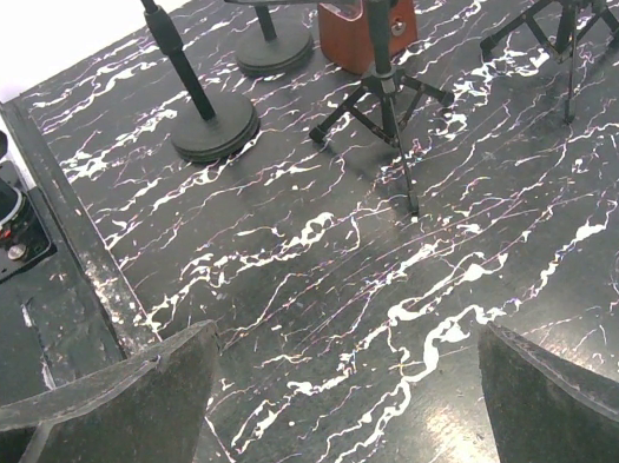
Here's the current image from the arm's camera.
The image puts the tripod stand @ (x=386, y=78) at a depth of 41.8cm.
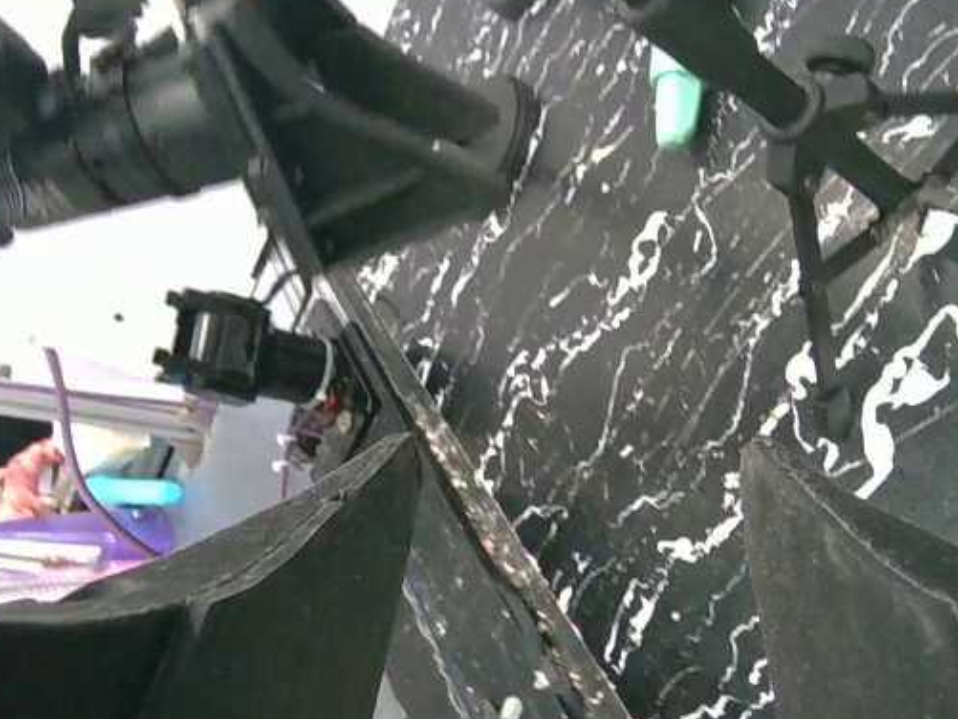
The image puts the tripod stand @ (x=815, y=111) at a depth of 22.9cm.
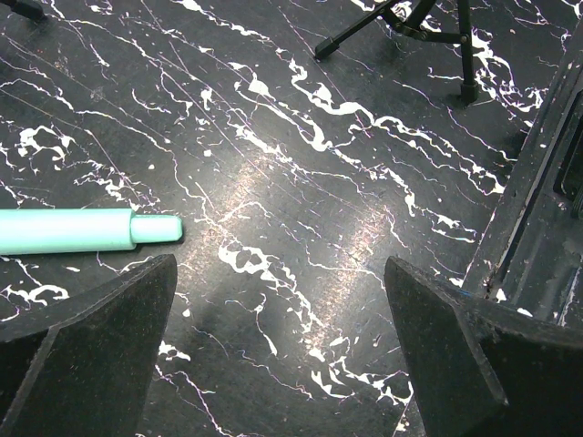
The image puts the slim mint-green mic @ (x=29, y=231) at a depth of 25.0cm.
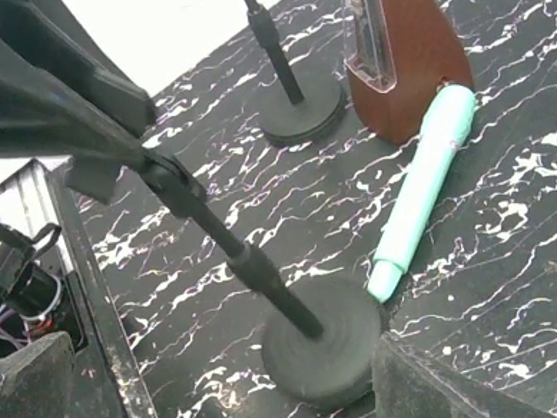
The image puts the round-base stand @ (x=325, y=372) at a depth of 46.1cm.
